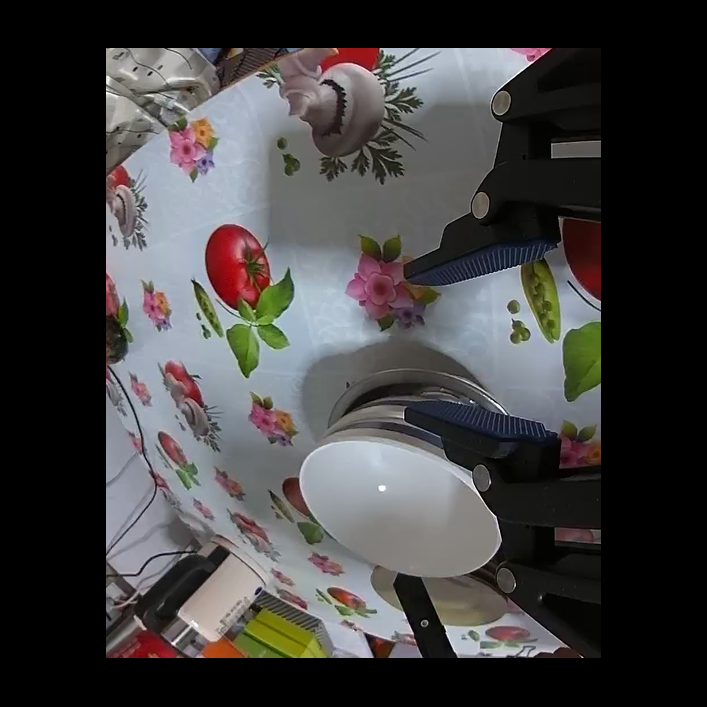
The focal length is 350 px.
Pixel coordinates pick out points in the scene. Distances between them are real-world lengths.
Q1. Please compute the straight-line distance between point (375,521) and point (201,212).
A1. 25.3 cm

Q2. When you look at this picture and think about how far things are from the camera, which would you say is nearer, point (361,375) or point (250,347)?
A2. point (361,375)

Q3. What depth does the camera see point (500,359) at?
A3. 19.5 cm

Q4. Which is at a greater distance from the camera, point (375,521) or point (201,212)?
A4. point (201,212)

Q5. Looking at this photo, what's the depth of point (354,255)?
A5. 20.5 cm

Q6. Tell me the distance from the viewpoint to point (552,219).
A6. 6.6 cm

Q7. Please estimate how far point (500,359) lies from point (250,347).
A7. 19.2 cm

